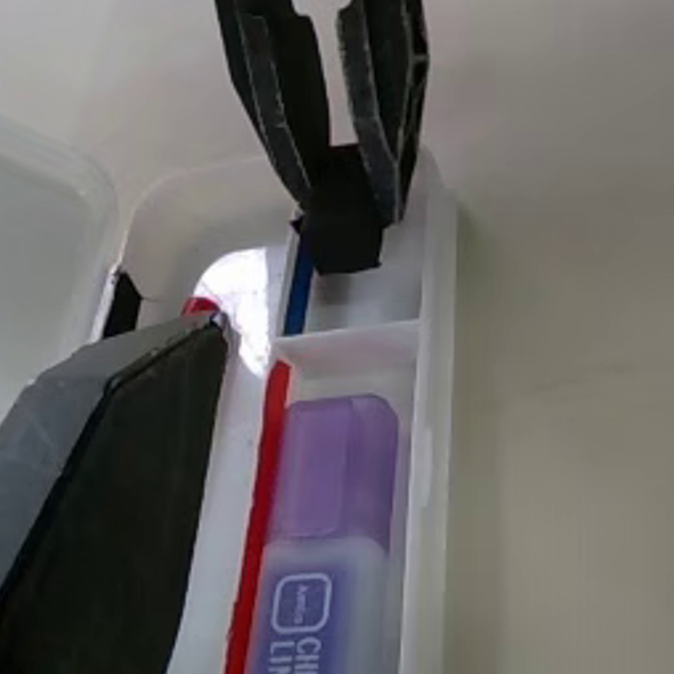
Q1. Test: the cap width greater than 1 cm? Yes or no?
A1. yes

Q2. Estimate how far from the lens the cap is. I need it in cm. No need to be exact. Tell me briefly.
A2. About 23 cm from the camera.

